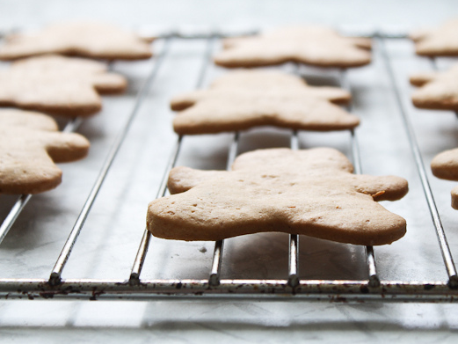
Q: Distance of the gingerbread man cookie at (280, 199) from the lens? Tell me briefly.
A: Close to 29.3 centimeters.
Q: Compute the depth of the spot at (250, 253) in camera coordinates. Tell me briefly.
A: 29.6 centimeters.
Q: How far is the gingerbread man cookie at (280, 199) away from the spot at (243, 164)? Answer in a sentence.
A: I'd say 3.3 centimeters.
Q: Looking at this photo, what's the depth of the spot at (243, 164)? Answer in a sentence.
A: It's 32.1 centimeters away.
